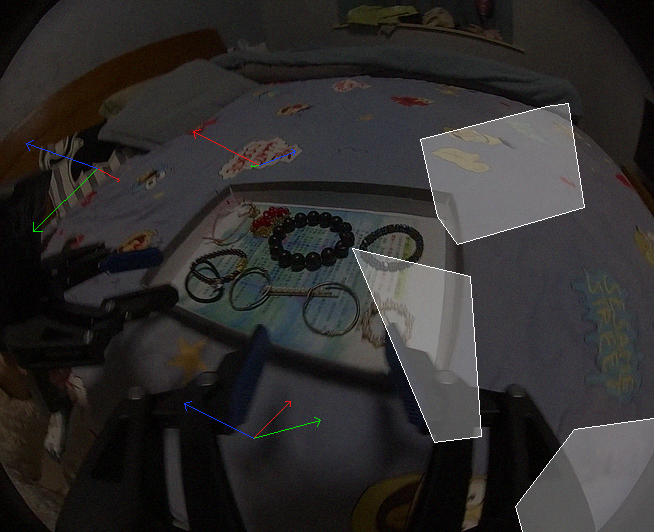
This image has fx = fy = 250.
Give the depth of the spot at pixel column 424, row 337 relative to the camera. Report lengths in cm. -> 17.1
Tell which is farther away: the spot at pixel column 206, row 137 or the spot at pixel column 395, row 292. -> spot at pixel column 206, row 137
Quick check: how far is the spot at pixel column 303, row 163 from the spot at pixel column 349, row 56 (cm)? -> 88.1
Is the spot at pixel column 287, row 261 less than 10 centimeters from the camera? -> Nope.
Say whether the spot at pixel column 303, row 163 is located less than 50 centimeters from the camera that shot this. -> Yep.
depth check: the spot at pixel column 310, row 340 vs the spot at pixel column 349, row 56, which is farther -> spot at pixel column 349, row 56
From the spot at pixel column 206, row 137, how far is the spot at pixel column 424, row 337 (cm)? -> 71.0
